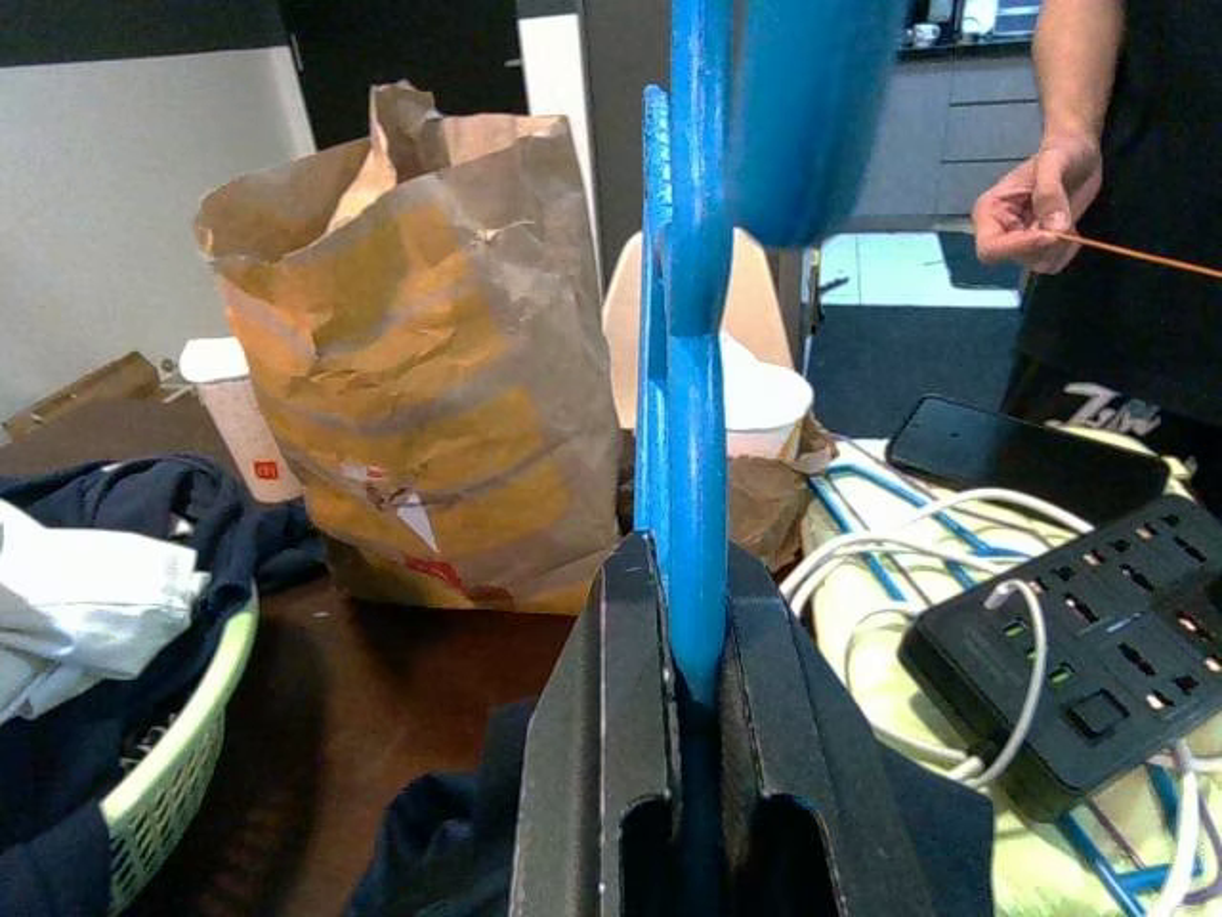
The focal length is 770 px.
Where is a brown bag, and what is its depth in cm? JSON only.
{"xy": [405, 272], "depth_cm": 33.8}
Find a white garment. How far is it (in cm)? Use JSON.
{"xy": [96, 600], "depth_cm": 33.1}
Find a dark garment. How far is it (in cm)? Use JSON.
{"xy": [58, 755], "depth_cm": 30.4}
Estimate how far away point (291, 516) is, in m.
0.555
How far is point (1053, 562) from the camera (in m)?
0.350
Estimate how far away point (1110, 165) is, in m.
0.585
